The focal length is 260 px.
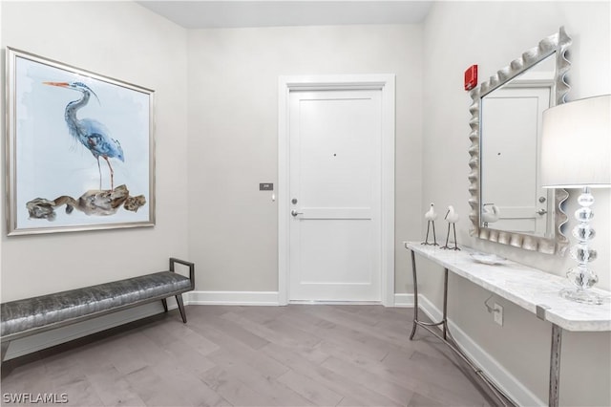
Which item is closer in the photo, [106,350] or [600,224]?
[600,224]

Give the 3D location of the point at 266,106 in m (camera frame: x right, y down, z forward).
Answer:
(-0.39, -0.98, 2.68)

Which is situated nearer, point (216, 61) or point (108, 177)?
point (108, 177)

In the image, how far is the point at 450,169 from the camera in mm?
2113

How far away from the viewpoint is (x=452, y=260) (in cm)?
152

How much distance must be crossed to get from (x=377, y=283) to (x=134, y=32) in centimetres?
327

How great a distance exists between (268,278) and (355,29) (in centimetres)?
264

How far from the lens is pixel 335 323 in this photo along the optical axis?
2287 millimetres

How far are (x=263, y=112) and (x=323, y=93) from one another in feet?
2.13

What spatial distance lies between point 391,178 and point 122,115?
249cm

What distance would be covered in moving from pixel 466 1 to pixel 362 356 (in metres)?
2.59

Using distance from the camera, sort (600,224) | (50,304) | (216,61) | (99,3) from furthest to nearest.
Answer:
1. (216,61)
2. (99,3)
3. (50,304)
4. (600,224)

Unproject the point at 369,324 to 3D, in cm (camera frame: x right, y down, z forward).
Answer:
(55, 104, 227)

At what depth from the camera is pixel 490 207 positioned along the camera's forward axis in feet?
5.28

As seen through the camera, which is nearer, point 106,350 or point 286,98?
point 106,350

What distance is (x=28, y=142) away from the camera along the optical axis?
1.78 m

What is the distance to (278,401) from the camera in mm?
1403

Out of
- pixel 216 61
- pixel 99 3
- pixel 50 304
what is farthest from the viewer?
pixel 216 61

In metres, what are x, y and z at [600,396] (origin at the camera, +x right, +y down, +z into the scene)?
(1.12, 0.73, 1.00)

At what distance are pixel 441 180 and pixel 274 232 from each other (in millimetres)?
1624

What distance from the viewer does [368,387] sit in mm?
1504

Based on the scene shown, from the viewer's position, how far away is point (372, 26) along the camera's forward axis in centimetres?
261

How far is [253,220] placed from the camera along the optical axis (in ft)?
8.93
